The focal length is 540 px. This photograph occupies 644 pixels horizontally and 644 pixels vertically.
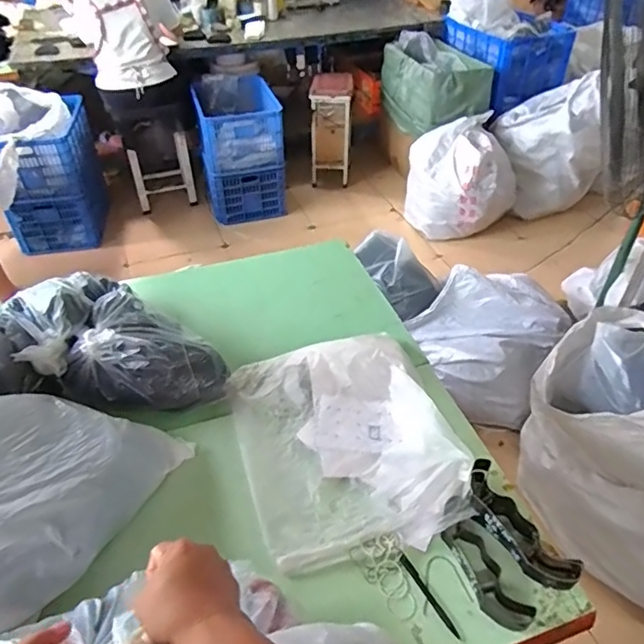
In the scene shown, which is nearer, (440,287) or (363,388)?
(363,388)

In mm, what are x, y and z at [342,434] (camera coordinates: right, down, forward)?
(37, 205, 979)

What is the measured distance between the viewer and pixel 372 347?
1.11 meters

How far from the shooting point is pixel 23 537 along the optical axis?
68.6 cm

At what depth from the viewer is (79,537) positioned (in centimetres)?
74.1

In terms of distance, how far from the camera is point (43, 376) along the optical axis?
3.327 feet

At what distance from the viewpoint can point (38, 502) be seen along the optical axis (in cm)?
71.1

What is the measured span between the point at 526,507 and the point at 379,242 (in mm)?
1039

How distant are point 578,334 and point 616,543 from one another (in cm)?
58.9

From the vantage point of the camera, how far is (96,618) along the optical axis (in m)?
0.54

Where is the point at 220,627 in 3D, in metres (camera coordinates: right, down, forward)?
(-0.076, 0.229, 0.401)

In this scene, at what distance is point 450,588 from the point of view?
794mm

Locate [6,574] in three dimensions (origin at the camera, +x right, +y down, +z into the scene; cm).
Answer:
(-39.5, 31.6, 67.0)

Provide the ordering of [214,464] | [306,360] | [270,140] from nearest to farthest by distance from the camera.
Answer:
[214,464], [306,360], [270,140]

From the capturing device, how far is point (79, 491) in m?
0.76

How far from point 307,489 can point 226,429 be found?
0.20 meters

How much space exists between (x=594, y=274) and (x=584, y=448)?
1.05m

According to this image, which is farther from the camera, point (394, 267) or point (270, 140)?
point (270, 140)

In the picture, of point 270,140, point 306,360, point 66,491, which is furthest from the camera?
point 270,140

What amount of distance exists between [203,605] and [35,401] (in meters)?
0.59

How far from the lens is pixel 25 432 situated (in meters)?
0.80

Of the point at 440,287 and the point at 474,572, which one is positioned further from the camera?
the point at 440,287

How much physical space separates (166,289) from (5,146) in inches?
59.75
